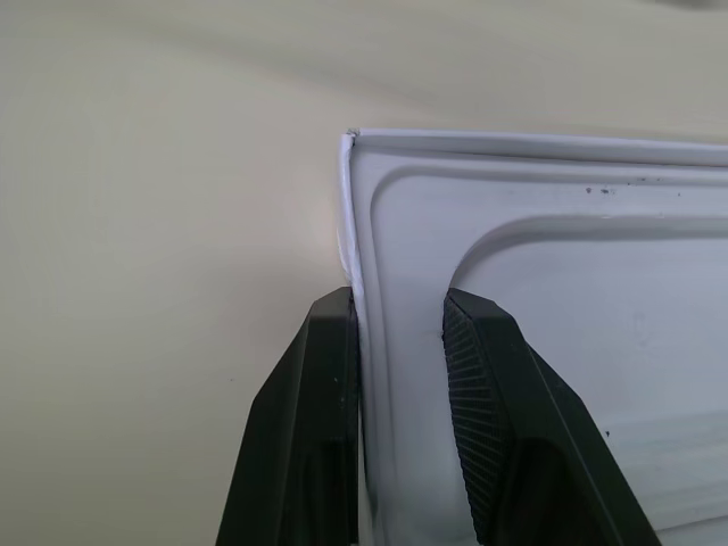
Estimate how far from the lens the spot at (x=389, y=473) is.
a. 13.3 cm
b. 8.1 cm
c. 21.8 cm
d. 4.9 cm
b
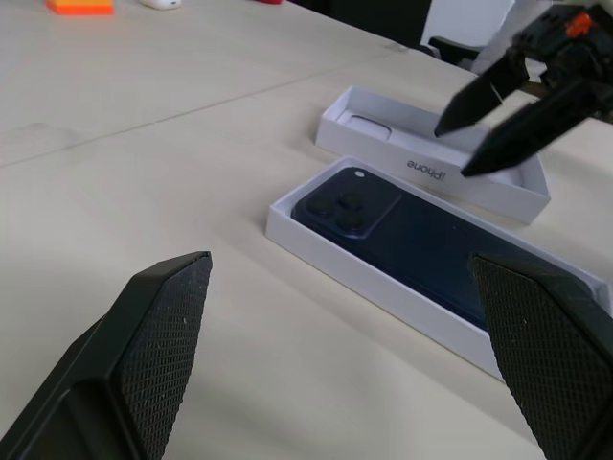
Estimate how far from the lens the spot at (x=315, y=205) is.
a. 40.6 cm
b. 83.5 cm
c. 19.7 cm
c
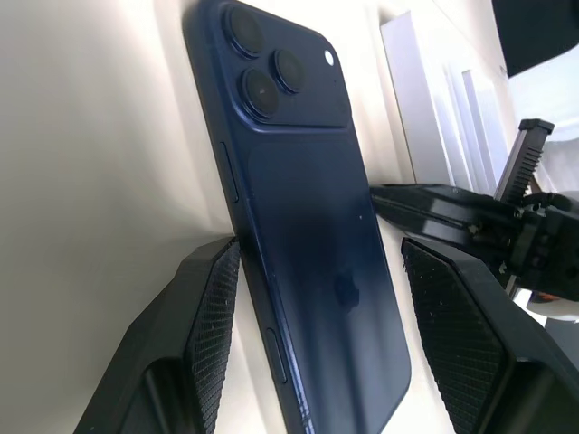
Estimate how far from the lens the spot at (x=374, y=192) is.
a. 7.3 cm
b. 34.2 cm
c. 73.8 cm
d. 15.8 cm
d
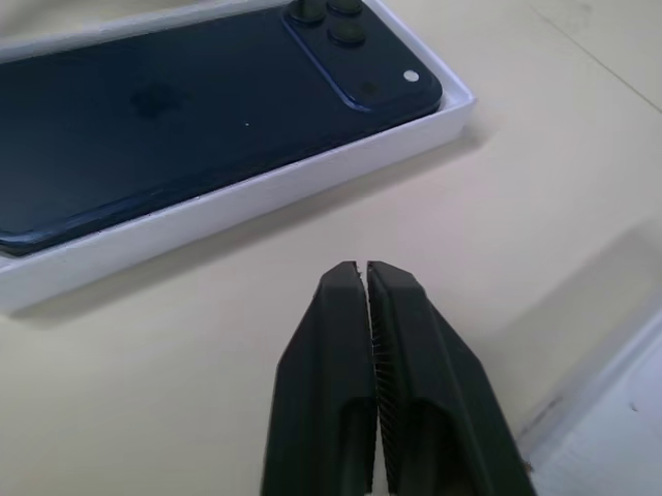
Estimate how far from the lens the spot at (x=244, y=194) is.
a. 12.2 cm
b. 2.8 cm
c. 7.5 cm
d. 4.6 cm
a
